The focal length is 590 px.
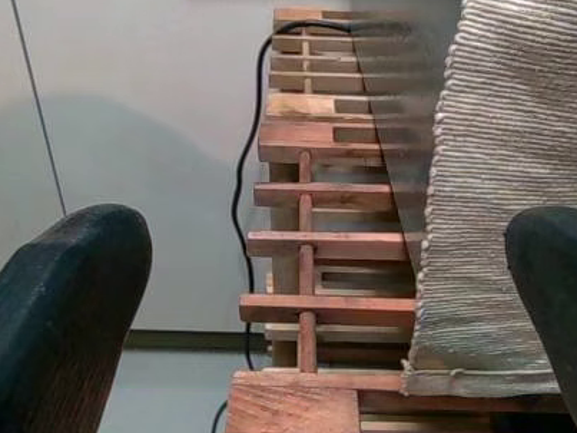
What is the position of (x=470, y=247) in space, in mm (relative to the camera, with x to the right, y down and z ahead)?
(61, 10, 197)

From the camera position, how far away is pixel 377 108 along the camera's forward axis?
0.407 m

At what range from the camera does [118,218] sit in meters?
0.091

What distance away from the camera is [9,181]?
781 mm

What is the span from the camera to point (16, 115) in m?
0.716

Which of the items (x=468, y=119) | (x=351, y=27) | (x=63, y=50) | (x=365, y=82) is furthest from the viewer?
(x=63, y=50)

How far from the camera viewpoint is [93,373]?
0.080m

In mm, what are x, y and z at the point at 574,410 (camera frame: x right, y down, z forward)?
(42, 28, 87)

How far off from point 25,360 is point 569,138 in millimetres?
160

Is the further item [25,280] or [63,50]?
[63,50]

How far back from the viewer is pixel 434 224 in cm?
19.0

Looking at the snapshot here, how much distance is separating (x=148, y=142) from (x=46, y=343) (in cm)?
70.2

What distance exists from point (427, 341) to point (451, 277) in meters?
0.031

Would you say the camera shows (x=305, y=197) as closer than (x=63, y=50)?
Yes

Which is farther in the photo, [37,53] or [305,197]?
[37,53]

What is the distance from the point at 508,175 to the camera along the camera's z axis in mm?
180

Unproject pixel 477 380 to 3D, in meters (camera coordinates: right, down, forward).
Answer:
(0.075, 0.064, 0.236)

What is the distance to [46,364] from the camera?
0.066 meters

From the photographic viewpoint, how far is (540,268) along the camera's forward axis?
0.092m

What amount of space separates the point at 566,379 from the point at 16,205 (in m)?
0.833

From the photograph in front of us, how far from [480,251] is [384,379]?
0.081 metres

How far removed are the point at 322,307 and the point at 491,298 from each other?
86 mm

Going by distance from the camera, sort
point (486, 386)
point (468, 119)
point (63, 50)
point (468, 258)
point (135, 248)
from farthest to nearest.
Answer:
point (63, 50) → point (486, 386) → point (468, 258) → point (468, 119) → point (135, 248)
